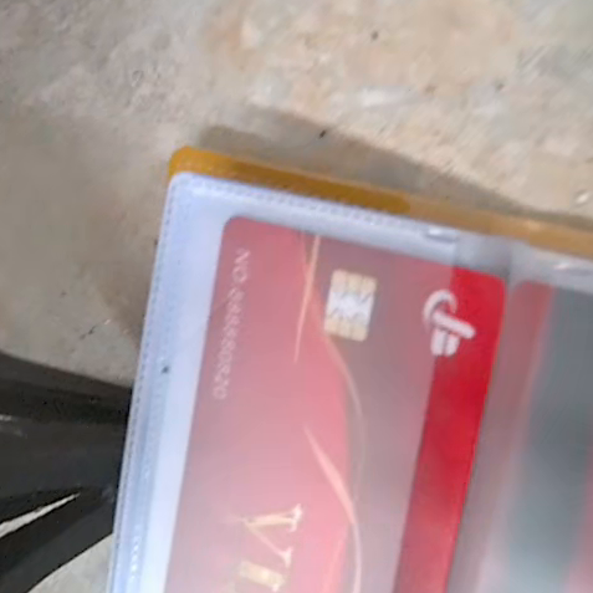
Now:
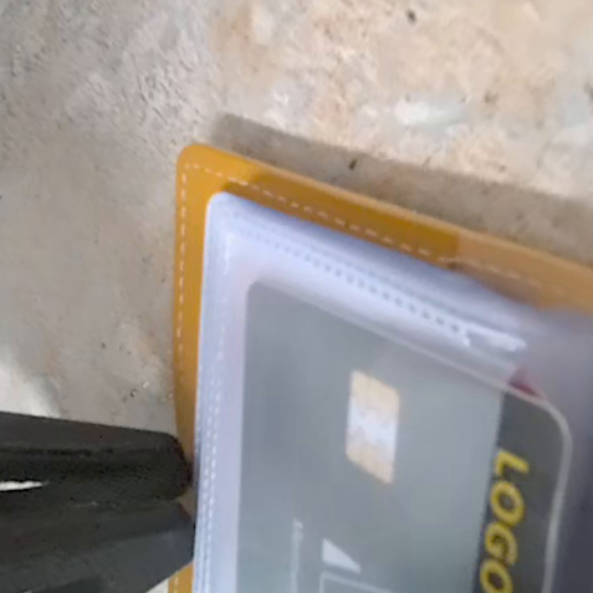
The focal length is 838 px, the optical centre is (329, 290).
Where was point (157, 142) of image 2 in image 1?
[140, 121]
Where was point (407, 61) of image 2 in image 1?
[370, 64]
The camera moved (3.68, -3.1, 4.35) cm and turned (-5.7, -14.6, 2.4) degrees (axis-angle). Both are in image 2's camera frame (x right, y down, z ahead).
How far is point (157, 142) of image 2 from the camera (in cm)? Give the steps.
Match in image 1: (140, 121)
Lens distortion: small, but non-square pixels can throw off triangulation
Depth ≈ 16.0 cm
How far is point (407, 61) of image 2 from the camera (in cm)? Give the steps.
Match in image 1: (370, 64)
Lens distortion: small, but non-square pixels can throw off triangulation
Depth ≈ 11.2 cm
